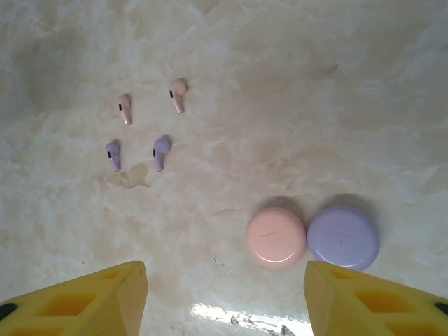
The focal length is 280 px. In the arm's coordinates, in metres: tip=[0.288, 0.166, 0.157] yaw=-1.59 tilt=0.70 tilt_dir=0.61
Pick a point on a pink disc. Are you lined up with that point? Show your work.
Pink disc: at (276, 236)
Going straight down, the gripper lands at: (299, 232)
Offset right in the image ≈ -0.017 m
Offset up in the image ≈ -0.003 m
Image right, in the arm's axes = (cos(yaw), sin(yaw)) = (cos(-1.59), sin(-1.59)) = (-0.019, -1.000)
Image up, in the arm's axes = (-sin(yaw), cos(yaw)) = (1.000, -0.019)
Move = offset right × image right + offset up × image up = -0.017 × (-0.019, -1.000) + (-0.003) × (1.000, -0.019) = (-0.003, 0.017) m
New position = tip + move = (0.288, 0.166) + (-0.003, 0.017) = (0.285, 0.183) m
Length of the move = √((-0.003)² + 0.017²) = 0.017 m
Lined up (within 0.02 m)? 0.017 < 0.02, so yes
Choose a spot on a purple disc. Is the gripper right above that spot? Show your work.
Purple disc: at (343, 234)
Going straight down, the gripper lands at: (299, 232)
Offset right in the image ≈ 0.031 m
Offset up in the image ≈ 0.001 m
Image right, in the arm's axes = (cos(yaw), sin(yaw)) = (cos(-1.59), sin(-1.59)) = (-0.019, -1.000)
Image up, in the arm's axes = (-sin(yaw), cos(yaw)) = (1.000, -0.019)
Move = offset right × image right + offset up × image up = 0.031 × (-0.019, -1.000) + 0.001 × (1.000, -0.019) = (0.000, -0.031) m
New position = tip + move = (0.288, 0.166) + (0.000, -0.031) = (0.288, 0.135) m
Length of the move = √(0.000² + (-0.031)²) = 0.031 m
Lined up (within 0.02 m)? 0.031 ≥ 0.02, so no
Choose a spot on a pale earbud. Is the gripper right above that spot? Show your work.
Pale earbud: at (178, 91)
Going straight down, the gripper lands at: (299, 232)
Offset right in the image ≈ -0.118 m
Offset up in the image ≈ 0.133 m
Image right, in the arm's axes = (cos(yaw), sin(yaw)) = (cos(-1.59), sin(-1.59)) = (-0.019, -1.000)
Image up, in the arm's axes = (-sin(yaw), cos(yaw)) = (1.000, -0.019)
Move = offset right × image right + offset up × image up = -0.118 × (-0.019, -1.000) + 0.133 × (1.000, -0.019) = (0.135, 0.115) m
New position = tip + move = (0.288, 0.166) + (0.135, 0.115) = (0.423, 0.281) m
Length of the move = √(0.135² + 0.115²) = 0.177 m
Lined up (within 0.02 m)? 0.177 ≥ 0.02, so no
